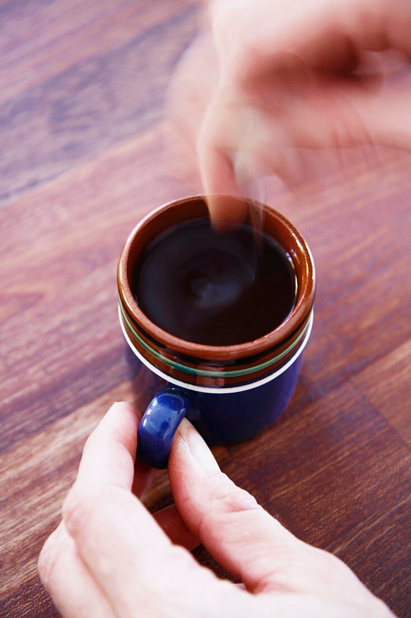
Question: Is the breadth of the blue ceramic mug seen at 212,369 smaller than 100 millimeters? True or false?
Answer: True

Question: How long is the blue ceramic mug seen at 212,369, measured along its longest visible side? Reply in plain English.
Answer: End to end, the blue ceramic mug seen at 212,369 spans about 109 millimeters.

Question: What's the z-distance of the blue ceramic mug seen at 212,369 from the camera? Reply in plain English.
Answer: The distance from the camera to the blue ceramic mug seen at 212,369 is 322 millimeters.

